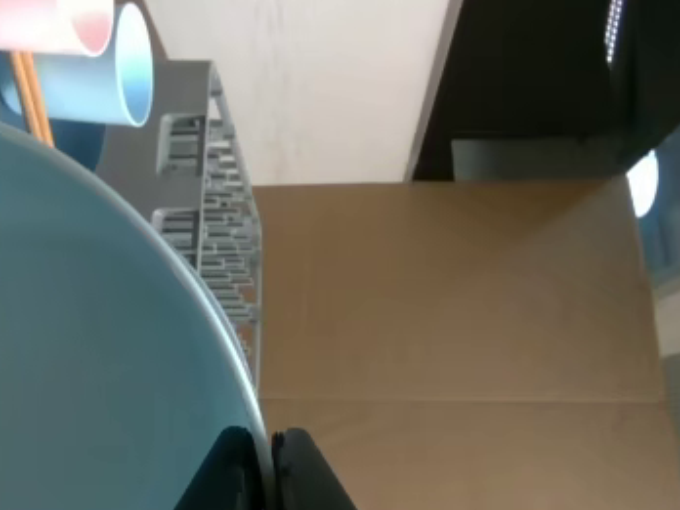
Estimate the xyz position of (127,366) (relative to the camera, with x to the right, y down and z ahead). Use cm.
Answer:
(-4.2, 2.2, 12.3)

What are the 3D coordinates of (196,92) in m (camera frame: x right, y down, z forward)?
(-0.137, -0.154, 0.586)

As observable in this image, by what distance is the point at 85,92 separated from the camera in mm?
357

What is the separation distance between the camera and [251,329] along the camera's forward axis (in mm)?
988

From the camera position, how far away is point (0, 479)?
0.131 metres

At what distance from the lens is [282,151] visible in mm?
1096

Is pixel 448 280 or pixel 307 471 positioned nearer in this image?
pixel 307 471

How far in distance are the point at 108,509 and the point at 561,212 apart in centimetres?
117.0

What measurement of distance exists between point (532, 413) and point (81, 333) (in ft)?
3.574

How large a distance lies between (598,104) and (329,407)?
65.5 centimetres

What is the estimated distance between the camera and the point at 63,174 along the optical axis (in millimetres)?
98

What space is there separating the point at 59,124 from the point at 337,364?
0.798 meters

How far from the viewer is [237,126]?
1000mm

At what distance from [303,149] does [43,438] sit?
988mm

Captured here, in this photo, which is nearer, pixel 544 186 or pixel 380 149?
pixel 380 149

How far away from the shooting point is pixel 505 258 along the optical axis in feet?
3.882

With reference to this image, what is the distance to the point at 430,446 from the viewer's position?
1.105m

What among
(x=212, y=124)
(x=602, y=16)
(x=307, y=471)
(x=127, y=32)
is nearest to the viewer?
(x=307, y=471)

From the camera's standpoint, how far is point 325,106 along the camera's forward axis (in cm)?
96.0

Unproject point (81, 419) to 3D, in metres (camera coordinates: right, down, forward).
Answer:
(-0.054, 0.034, 0.128)

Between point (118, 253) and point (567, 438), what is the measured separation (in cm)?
111.7

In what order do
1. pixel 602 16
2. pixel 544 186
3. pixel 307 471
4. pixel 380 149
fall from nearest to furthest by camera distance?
pixel 307 471 < pixel 602 16 < pixel 380 149 < pixel 544 186

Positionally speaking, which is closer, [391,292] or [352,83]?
[352,83]
